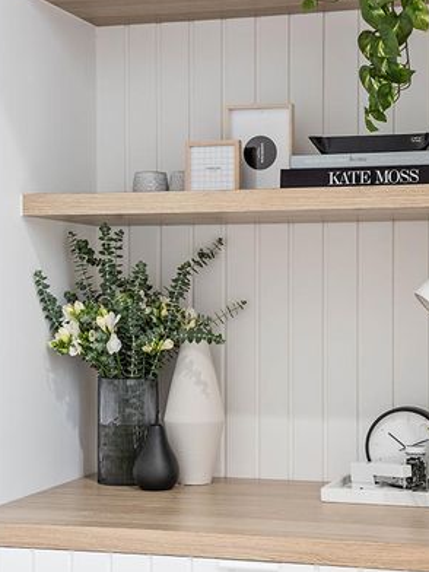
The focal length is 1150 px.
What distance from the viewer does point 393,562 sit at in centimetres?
179

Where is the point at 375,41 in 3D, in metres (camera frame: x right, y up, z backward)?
(0.29, 0.43, -2.05)

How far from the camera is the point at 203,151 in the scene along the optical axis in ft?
7.56

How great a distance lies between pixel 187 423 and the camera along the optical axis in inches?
91.8

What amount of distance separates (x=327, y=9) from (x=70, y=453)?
1.08 m

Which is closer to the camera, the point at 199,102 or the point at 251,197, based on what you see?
the point at 251,197

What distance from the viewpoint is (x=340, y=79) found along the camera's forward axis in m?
2.42

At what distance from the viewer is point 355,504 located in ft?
7.07

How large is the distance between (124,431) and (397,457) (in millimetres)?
554

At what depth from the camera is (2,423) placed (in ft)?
7.08

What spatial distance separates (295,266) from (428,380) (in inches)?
14.5

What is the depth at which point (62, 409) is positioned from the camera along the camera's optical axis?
7.95 feet

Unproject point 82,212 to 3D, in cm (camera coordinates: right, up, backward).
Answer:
(-25, 14, -222)

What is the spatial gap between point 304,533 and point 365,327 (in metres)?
0.64

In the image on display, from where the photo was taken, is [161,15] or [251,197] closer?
[251,197]

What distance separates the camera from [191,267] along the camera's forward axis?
2.50 meters

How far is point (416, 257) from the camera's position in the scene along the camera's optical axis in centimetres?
238

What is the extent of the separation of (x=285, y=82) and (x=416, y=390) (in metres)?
0.71

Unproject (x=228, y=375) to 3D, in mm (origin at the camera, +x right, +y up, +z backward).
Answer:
(30, -195, -2497)

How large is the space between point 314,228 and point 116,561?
86cm
